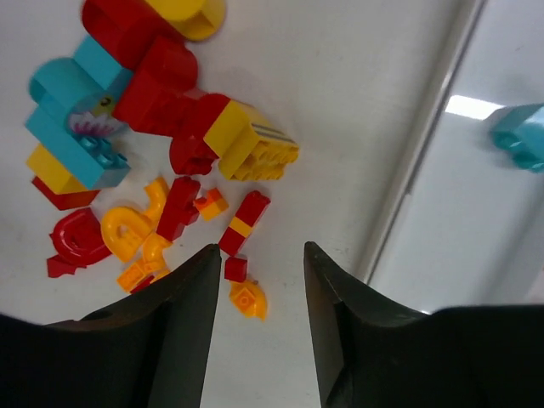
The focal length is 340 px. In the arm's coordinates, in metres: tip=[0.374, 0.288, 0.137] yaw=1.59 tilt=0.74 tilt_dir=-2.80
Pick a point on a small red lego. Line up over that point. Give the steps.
Small red lego: pixel (235, 265)
Going straight down, the gripper lands at: (305, 207)
Offset right in the image ≈ -0.056 m
Offset up in the image ≈ -0.048 m
Image right, in the arm's axes = (cos(yaw), sin(yaw)) = (cos(1.59), sin(1.59)) = (-0.019, 1.000)
Image up, in the arm's axes = (-sin(yaw), cos(yaw)) = (-1.000, -0.019)
Move = offset right · image right + offset up · image up = -0.056 · (-0.019, 1.000) + (-0.048) · (-1.000, -0.019) = (0.049, -0.055) m
Target = tip + move = (0.374, 0.288) + (0.049, -0.055) = (0.423, 0.233) m
Distance to move = √(0.049² + (-0.055)²) = 0.074 m
Lined up before the move (within 0.02 m)? 0.074 ≥ 0.02, so no
